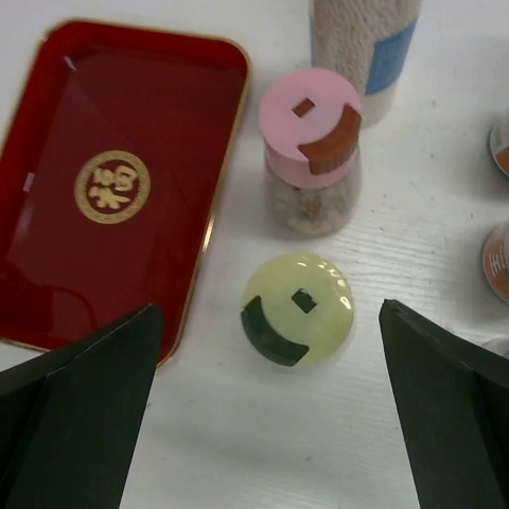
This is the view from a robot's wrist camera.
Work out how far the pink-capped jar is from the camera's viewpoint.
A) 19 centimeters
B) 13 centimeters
A
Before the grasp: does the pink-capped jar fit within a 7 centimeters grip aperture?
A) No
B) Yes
B
